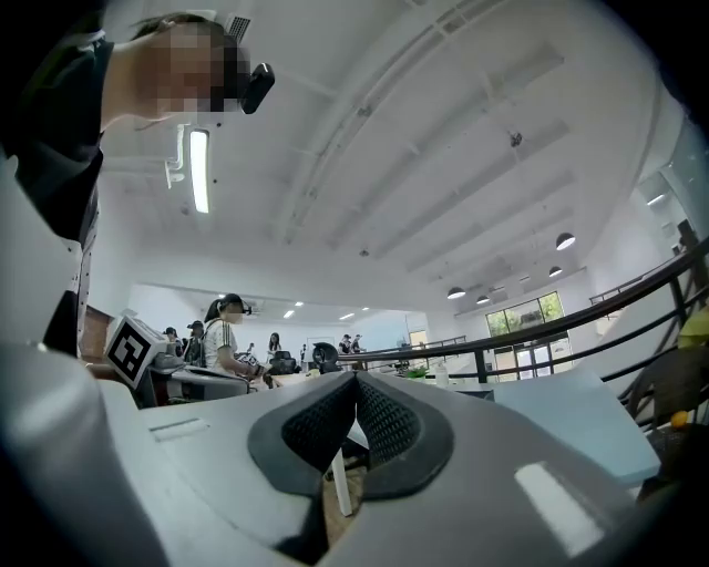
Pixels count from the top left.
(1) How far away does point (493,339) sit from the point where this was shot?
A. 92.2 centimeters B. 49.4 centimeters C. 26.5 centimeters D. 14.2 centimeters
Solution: A
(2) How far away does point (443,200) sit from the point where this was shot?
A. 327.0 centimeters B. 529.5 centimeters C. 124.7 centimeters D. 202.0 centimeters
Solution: A
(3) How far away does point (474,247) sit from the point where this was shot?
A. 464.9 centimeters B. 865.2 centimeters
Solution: A
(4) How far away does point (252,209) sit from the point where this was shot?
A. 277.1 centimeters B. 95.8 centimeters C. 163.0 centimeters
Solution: A
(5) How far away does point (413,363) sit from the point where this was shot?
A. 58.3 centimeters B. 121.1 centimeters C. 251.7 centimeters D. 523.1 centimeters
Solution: D
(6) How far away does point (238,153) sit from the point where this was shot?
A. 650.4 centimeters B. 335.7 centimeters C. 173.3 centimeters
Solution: C
